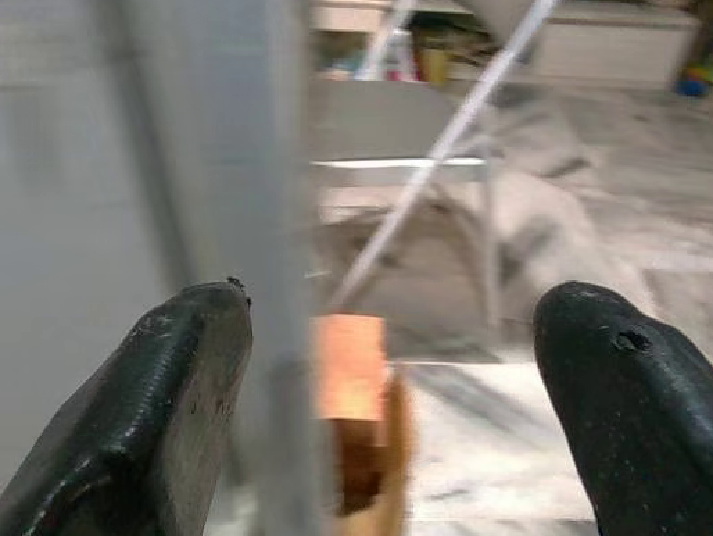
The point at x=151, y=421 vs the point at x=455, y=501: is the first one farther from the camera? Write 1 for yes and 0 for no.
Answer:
0
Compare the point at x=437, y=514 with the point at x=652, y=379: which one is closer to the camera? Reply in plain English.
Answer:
The point at x=652, y=379, I think.
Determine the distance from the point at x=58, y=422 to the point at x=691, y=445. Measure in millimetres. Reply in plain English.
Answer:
They're about 69 millimetres apart.
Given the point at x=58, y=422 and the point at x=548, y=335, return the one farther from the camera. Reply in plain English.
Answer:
The point at x=548, y=335 is deeper.
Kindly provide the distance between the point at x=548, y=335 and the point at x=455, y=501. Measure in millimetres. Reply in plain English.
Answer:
851 millimetres or so.
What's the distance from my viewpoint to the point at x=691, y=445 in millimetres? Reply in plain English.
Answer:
60 millimetres, roughly.
